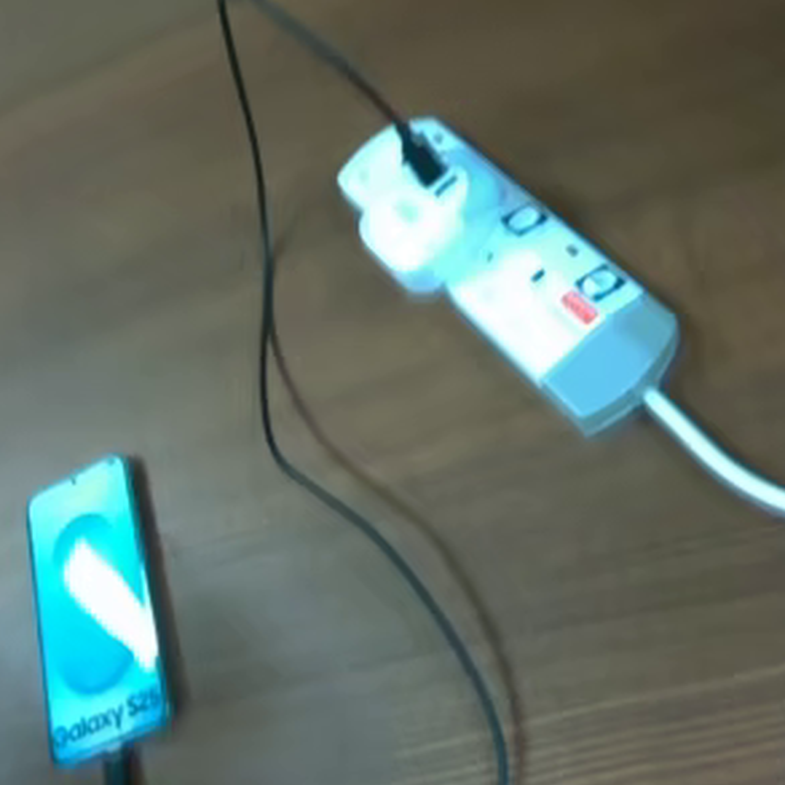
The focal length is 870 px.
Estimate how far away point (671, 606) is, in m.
0.355
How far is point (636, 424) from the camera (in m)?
0.394
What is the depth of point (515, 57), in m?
0.517
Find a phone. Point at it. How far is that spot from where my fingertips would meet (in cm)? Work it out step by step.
Where the fingertips would meet: pixel (381, 640), depth ≈ 9.5 cm
Phone: pixel (97, 590), depth ≈ 44.7 cm
Ahead = object depth − fingertip depth = 44.7 − 9.5 = 35.2 cm
Right of the fingertips ≈ -14.7 cm
Down from the fingertips ≈ 10.4 cm
Total distance = √(ahead² + right² + down²) = √(35.2² + (-14.7)² + 10.4²) = 39.5 cm
